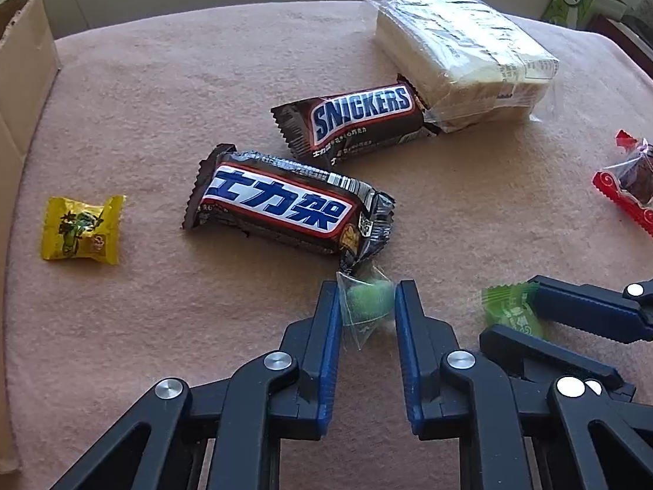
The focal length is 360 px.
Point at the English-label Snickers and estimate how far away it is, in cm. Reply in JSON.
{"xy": [358, 121], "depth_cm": 15.5}
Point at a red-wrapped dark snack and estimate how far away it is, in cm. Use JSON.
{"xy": [636, 182], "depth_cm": 17.3}
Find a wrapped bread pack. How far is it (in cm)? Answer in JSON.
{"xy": [464, 60], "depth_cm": 16.7}
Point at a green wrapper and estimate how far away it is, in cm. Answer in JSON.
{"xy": [511, 311], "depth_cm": 13.1}
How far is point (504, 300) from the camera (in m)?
0.133
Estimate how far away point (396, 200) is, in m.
0.160
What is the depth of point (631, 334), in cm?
10.2
